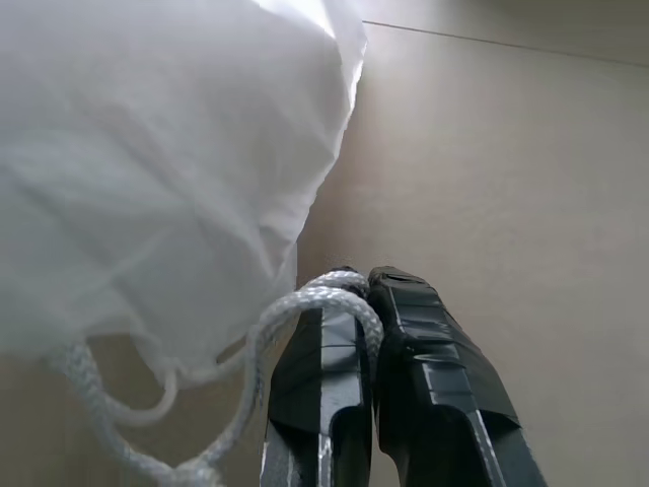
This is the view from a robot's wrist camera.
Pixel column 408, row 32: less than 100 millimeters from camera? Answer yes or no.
No
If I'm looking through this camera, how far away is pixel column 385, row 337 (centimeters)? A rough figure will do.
7 centimeters, roughly.
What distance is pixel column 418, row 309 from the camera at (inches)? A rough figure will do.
Somewhere near 3 inches.
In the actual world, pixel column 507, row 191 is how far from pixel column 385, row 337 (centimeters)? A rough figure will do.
Around 14 centimeters, point to point.
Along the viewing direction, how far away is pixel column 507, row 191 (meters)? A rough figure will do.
The camera is 0.18 meters from pixel column 507, row 191.
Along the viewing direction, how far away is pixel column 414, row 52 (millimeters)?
Estimated at 249 millimeters.
